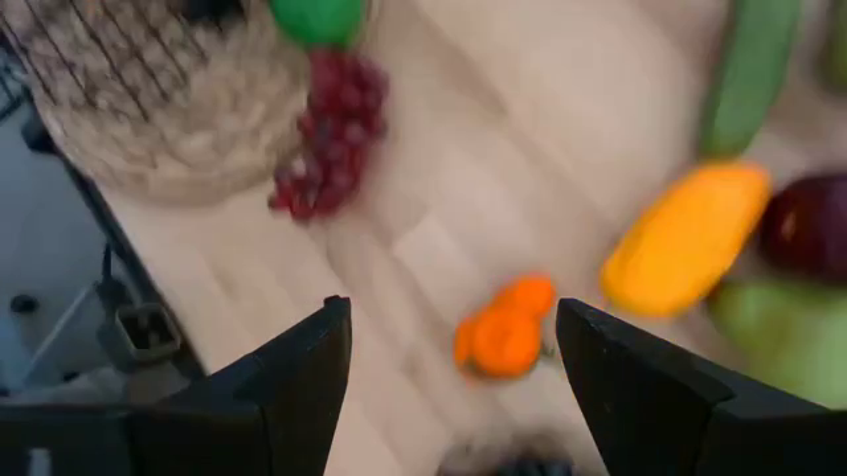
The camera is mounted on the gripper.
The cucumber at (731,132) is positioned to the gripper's right.
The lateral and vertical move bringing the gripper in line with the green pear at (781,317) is 7.3 in to the right and 2.5 in down.
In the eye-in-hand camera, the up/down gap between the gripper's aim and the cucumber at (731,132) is 1.1 in up.
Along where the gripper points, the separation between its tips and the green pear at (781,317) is 4.2 in.
